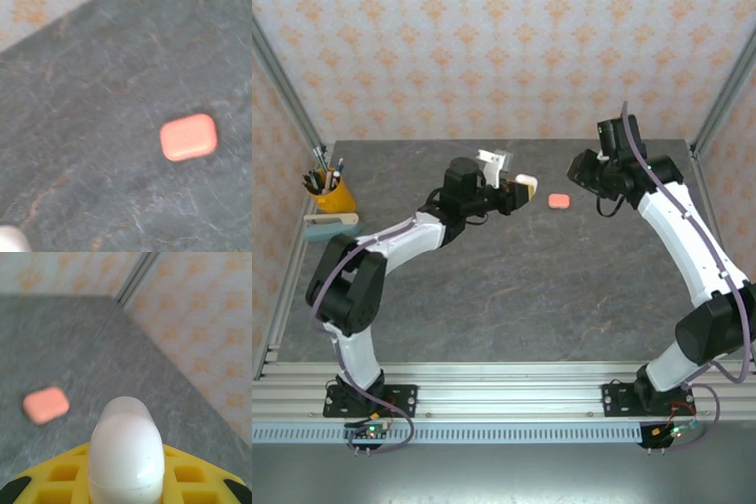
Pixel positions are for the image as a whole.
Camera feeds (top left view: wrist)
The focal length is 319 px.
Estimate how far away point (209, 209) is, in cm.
33.7
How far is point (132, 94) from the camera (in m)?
0.402
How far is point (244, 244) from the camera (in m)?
0.317
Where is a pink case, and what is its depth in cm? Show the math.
Pixel: (188, 136)
Endpoints: (161, 143), (216, 131)
Size in pixels = √((216 − 161)² + (143 − 131)²) = 56 px
Real size ≈ 6.0 cm
Depth = focal length × real size ÷ size in pixels = 319 × 6.0 ÷ 56 = 34.2 cm
